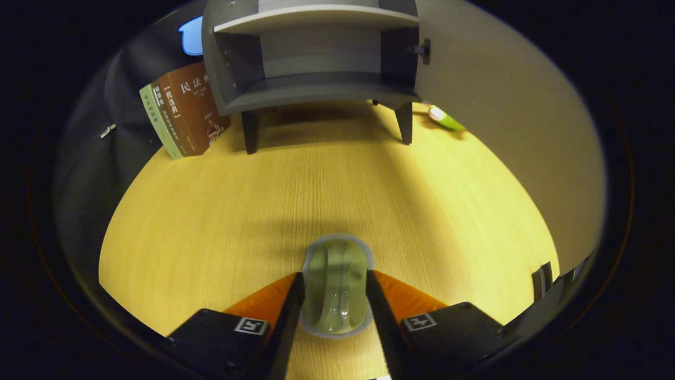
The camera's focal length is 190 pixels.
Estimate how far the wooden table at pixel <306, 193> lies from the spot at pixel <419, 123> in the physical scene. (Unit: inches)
Looks like 14.3 in.
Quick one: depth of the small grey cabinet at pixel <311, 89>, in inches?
That's 11.4 in.
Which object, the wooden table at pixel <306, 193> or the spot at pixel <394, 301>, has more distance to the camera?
The wooden table at pixel <306, 193> sits farther back.
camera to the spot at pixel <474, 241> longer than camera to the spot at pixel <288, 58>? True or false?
False.
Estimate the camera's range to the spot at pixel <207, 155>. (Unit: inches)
The depth is 14.1 in.
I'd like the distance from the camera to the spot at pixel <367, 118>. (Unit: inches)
It's 17.3 in away.
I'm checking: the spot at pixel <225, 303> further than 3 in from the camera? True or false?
True.
